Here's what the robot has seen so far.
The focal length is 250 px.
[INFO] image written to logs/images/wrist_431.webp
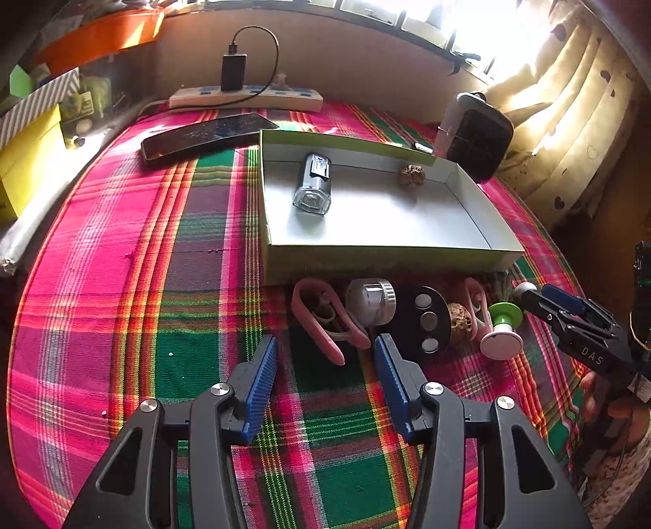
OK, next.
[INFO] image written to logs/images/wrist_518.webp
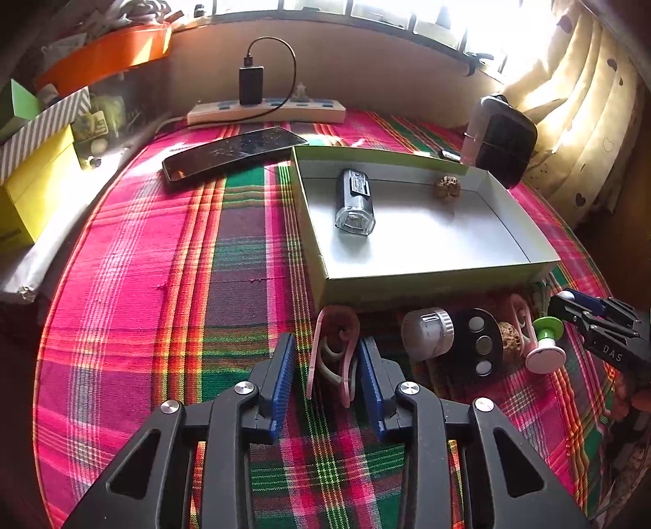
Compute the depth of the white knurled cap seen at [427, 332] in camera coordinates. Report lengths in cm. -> 11.5 cm
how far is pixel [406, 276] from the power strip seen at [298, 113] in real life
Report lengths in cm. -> 33.7 cm
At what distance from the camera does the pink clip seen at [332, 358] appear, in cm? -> 12.0 cm
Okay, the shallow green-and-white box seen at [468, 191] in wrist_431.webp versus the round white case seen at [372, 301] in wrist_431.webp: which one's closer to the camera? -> the round white case
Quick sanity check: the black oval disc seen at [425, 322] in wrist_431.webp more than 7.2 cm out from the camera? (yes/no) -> yes
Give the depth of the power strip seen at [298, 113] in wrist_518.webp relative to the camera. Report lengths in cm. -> 32.9 cm
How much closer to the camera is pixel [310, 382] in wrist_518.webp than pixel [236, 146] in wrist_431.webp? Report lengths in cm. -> 12.3 cm
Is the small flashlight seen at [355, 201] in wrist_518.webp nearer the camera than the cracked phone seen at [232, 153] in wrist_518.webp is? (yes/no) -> yes
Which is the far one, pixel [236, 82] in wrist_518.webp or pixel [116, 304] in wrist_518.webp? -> pixel [236, 82] in wrist_518.webp
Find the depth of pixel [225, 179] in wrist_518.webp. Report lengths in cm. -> 21.2 cm
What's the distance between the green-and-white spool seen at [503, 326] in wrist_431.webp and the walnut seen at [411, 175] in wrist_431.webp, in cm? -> 16.8 cm
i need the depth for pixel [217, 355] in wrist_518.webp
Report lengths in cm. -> 11.8 cm
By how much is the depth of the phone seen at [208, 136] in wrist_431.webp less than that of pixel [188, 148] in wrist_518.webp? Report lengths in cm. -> 3.5 cm
